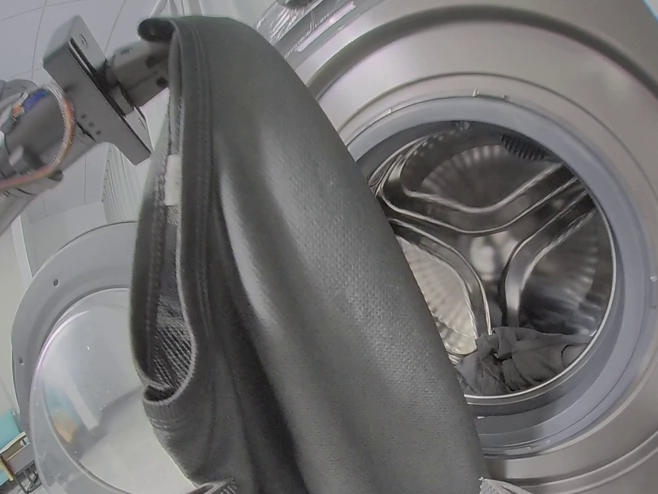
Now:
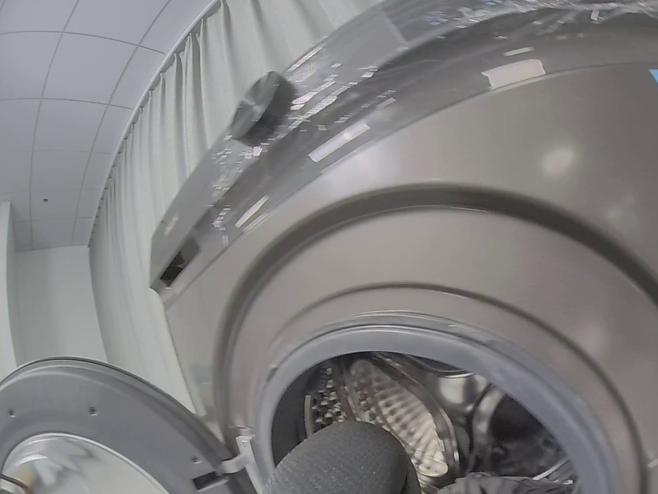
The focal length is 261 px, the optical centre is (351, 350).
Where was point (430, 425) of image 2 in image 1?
[465, 300]
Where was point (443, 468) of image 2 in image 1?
[476, 339]
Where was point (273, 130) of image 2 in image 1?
out of view
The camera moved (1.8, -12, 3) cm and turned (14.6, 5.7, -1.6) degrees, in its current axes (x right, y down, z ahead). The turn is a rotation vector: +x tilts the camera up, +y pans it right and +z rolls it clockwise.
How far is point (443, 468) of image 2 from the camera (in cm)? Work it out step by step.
Same point in image 1: (476, 339)
Lens distortion: too large to triangulate
Depth ≈ 46.9 cm
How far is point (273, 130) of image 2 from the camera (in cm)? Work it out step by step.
Same point in image 1: out of view, so can't triangulate
Depth ≈ 14.1 cm
